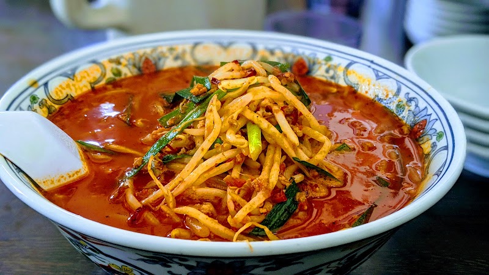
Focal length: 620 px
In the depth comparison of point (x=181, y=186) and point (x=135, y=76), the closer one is point (x=181, y=186).
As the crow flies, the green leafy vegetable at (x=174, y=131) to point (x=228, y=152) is 3.0 centimetres.
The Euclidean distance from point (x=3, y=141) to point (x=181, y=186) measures 7.6 centimetres.
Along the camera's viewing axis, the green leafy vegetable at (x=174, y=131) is 29.0 centimetres out.
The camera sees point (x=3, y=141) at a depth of 25.9 centimetres.
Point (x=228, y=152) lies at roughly 27.7 centimetres from the camera.
